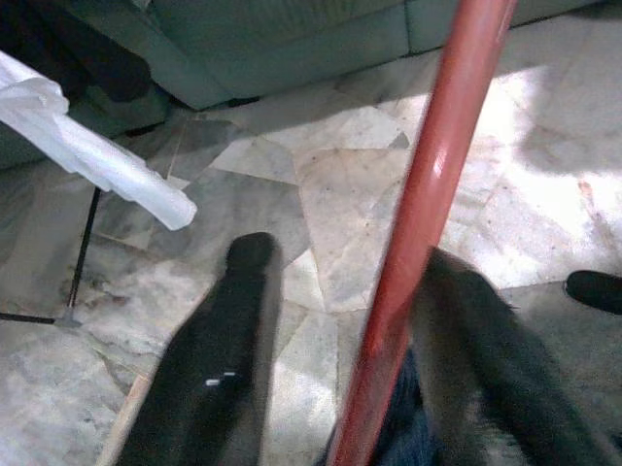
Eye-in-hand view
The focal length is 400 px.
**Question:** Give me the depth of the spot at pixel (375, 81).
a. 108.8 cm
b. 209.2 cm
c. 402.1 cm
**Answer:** a

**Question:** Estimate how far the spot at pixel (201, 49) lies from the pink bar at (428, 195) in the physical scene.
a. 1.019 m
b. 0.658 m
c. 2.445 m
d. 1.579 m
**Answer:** a

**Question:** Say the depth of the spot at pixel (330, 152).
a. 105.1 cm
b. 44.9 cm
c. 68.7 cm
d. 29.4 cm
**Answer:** a

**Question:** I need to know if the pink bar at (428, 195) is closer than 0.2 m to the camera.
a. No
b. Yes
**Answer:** b

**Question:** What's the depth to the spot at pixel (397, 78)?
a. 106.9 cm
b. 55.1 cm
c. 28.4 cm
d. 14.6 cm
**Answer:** a

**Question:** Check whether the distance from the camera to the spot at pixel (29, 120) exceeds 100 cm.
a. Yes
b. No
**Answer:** b

